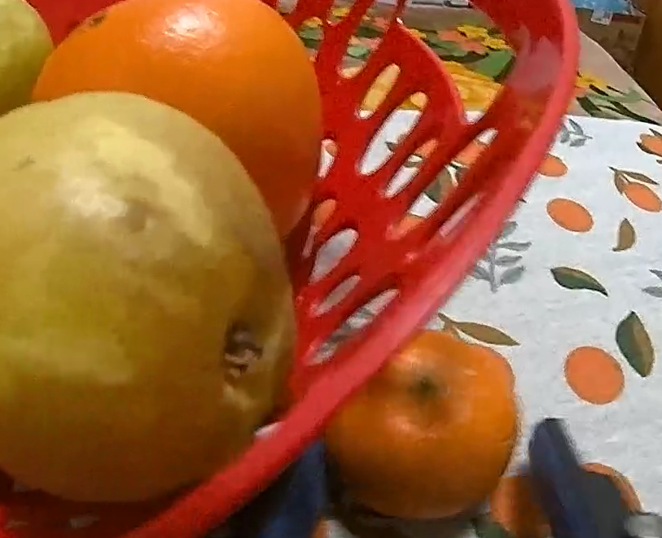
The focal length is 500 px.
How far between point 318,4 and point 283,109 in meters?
0.074

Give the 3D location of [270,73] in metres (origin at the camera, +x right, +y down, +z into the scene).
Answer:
(-0.015, -0.044, 0.107)

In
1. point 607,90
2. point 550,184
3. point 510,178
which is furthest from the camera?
point 607,90

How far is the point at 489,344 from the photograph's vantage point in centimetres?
14.8

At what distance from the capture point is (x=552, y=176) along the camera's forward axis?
20.7 centimetres

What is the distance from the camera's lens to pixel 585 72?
93.0 cm

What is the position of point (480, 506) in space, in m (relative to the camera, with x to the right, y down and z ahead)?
(0.036, 0.061, 0.113)

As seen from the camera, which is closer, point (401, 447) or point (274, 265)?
point (274, 265)

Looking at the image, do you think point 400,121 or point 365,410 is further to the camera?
point 400,121

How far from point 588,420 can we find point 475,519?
0.047 m

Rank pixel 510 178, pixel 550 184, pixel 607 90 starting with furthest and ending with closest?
pixel 607 90
pixel 550 184
pixel 510 178

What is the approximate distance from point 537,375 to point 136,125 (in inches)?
5.09

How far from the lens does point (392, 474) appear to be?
0.311 ft

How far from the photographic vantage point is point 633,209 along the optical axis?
0.192 meters

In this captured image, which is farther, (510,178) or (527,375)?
(527,375)

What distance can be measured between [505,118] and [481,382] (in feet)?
0.191

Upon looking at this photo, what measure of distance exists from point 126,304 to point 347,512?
0.092 metres

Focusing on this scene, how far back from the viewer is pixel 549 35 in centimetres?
6.6

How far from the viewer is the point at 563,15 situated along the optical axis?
0.063m

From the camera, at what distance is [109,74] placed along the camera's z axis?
94mm

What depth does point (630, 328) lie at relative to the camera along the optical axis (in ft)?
0.488

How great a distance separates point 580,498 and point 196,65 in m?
0.115

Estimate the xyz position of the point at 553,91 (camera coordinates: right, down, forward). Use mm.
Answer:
(24, -21, 51)
